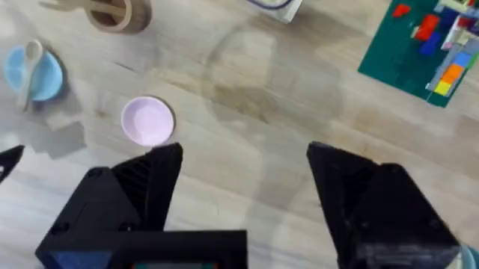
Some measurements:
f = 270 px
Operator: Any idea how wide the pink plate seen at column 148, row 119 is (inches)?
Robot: 3.1 inches
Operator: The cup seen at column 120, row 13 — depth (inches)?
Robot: 14.0 inches
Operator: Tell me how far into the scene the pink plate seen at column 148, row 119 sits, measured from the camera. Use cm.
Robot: 42.5 centimeters
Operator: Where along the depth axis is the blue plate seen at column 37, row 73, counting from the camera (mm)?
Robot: 398 millimeters
